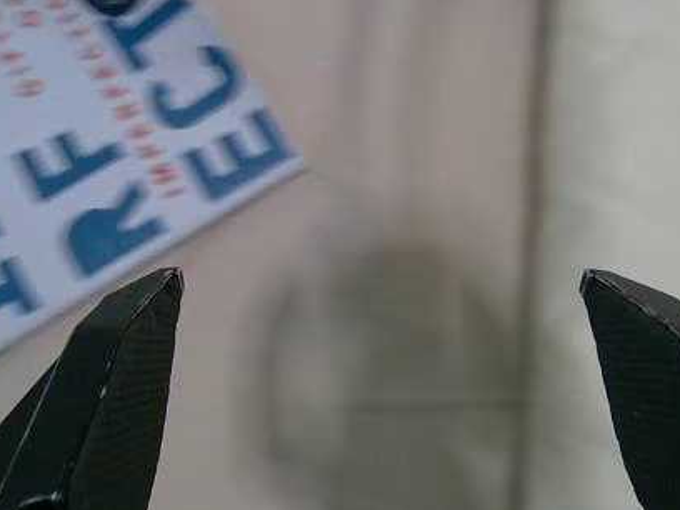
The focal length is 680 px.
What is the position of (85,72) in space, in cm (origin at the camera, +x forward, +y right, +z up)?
(28.0, -10.8, 7.8)

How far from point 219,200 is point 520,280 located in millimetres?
124

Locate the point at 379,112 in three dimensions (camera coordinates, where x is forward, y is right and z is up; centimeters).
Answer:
(28.7, 1.7, 6.2)

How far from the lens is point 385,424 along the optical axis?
252mm

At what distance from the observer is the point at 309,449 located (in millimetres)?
253

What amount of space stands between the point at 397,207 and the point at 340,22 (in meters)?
0.096

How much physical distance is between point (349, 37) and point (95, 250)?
0.145 m

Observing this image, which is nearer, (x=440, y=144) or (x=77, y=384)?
(x=77, y=384)

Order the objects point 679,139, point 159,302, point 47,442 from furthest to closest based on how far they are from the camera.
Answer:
point 679,139
point 159,302
point 47,442

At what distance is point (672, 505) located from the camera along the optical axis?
86mm

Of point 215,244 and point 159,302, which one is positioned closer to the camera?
point 159,302

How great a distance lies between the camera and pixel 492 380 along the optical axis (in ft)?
0.823

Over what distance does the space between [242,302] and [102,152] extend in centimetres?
8.7

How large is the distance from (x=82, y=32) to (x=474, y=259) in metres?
0.190

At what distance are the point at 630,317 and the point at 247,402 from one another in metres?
0.184

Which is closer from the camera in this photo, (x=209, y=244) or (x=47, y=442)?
(x=47, y=442)

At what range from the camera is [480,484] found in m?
0.242

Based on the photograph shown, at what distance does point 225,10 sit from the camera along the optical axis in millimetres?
311

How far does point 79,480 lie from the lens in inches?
2.71

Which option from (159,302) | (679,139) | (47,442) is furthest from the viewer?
(679,139)

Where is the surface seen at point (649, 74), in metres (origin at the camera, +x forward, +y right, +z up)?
(0.229, 0.107, 0.063)

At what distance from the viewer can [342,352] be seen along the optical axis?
0.261 metres

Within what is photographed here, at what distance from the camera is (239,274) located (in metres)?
0.272
